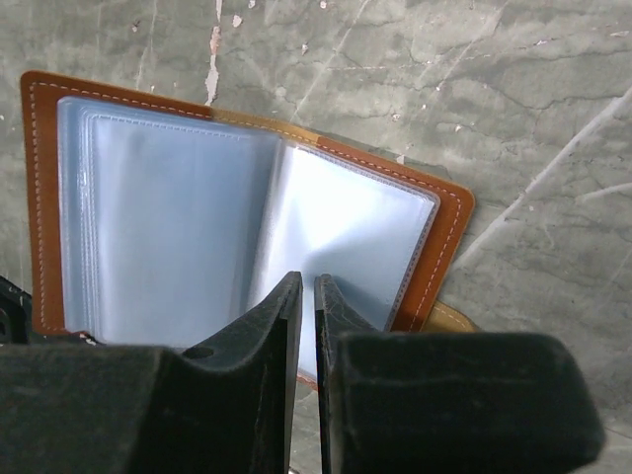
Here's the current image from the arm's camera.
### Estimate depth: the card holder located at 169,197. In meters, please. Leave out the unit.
0.139

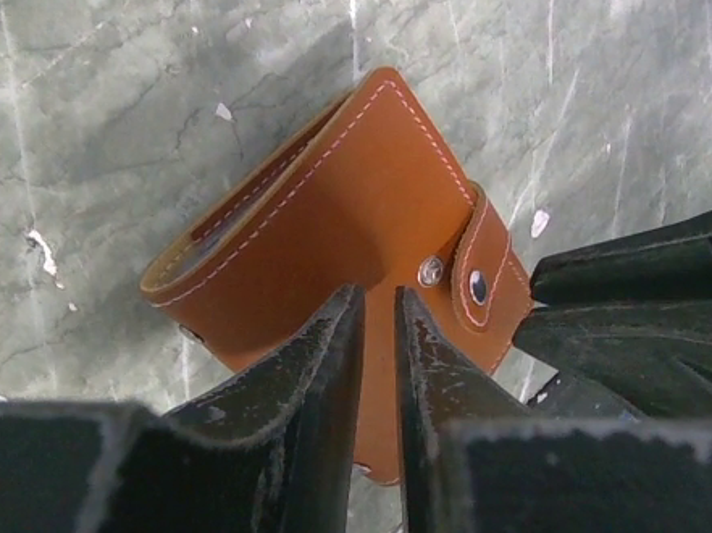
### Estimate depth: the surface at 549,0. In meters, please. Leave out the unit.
0.192

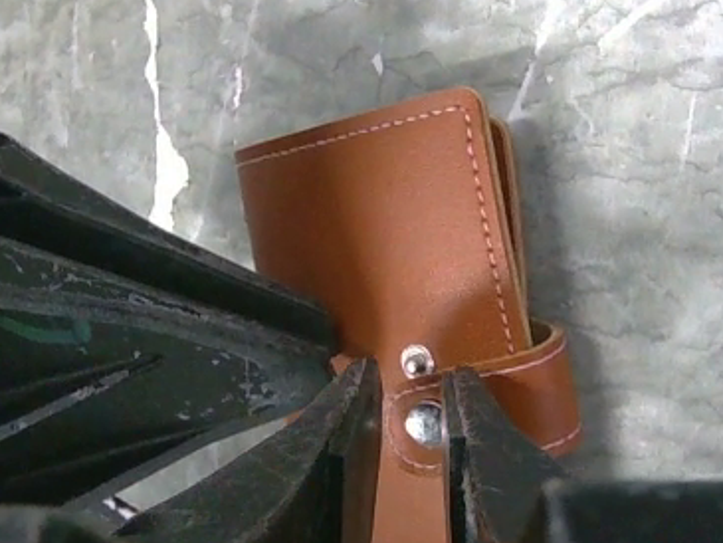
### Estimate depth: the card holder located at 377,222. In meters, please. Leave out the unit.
0.160

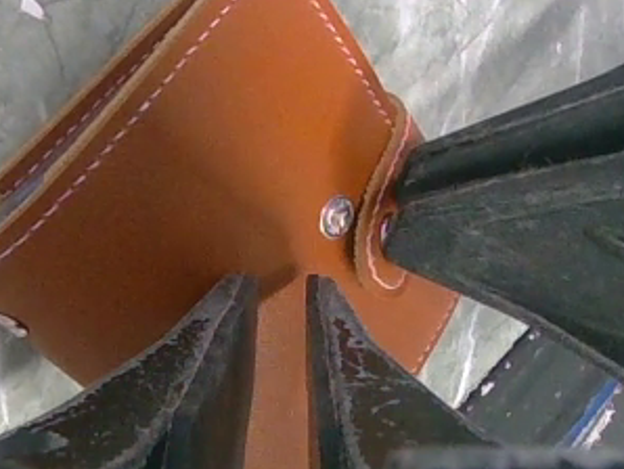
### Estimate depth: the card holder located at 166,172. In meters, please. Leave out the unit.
0.132

